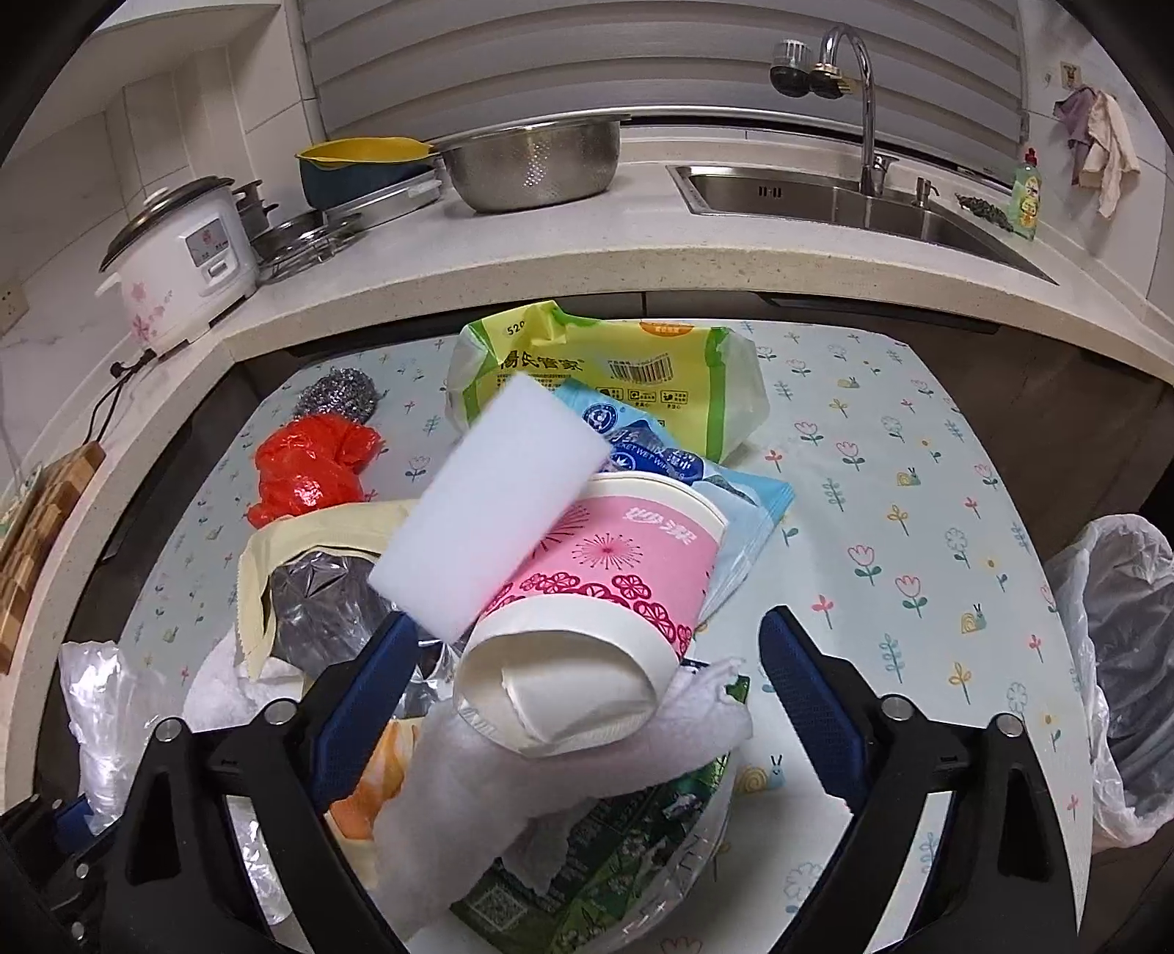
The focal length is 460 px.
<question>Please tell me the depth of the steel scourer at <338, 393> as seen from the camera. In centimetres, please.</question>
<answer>about 32.3 centimetres</answer>
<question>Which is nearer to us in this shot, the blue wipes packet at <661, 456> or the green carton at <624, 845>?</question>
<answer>the green carton</answer>
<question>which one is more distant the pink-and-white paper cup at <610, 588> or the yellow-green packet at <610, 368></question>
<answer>the yellow-green packet</answer>
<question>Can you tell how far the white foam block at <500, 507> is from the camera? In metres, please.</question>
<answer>about 0.104 metres</answer>
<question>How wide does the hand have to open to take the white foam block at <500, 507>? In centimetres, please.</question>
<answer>about 3.0 centimetres</answer>
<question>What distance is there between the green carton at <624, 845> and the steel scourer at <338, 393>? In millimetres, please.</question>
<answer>about 357 millimetres</answer>
